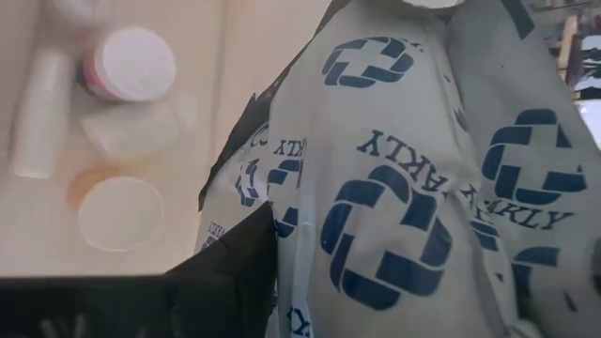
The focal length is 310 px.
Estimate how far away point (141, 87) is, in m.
0.173
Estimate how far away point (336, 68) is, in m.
0.097
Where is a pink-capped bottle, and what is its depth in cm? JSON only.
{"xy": [127, 61], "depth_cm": 16.7}
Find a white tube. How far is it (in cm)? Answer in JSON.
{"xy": [38, 103], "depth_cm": 19.6}
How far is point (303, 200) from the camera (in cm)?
8.5
